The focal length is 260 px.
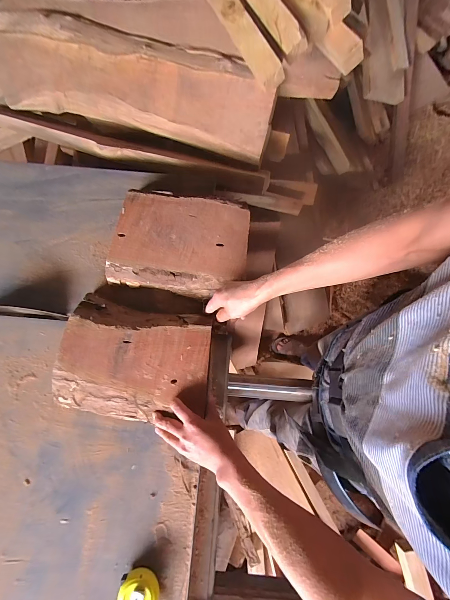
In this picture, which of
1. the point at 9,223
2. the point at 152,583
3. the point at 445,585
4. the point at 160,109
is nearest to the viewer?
the point at 445,585

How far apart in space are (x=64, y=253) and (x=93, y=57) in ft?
2.00

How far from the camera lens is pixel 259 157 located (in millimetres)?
777

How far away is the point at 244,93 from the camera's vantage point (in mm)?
751

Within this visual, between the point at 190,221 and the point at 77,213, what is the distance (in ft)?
1.00

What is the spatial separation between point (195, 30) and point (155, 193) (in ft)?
1.63

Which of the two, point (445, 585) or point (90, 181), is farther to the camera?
point (90, 181)

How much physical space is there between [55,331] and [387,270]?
2.178 ft

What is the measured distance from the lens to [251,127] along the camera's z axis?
0.76 meters

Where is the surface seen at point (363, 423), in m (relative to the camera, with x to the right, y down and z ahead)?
(0.149, 0.133, 0.282)

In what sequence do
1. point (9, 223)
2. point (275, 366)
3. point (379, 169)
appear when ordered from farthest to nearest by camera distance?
point (379, 169) → point (275, 366) → point (9, 223)

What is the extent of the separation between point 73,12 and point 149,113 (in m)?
0.39

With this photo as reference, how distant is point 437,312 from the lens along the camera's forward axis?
0.858ft

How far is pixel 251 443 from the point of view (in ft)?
3.64

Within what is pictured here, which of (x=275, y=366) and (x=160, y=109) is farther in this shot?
(x=275, y=366)

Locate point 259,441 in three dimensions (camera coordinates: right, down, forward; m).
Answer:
(0.148, 0.615, 1.113)

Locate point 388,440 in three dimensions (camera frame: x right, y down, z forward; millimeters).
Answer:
(146, 127, 235)

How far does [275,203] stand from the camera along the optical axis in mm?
902

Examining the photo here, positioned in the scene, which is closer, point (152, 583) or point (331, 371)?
point (331, 371)

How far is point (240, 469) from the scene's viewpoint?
1.306 feet

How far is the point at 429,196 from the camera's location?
4.748 feet

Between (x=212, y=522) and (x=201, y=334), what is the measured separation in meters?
0.36

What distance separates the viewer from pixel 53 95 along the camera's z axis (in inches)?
32.66
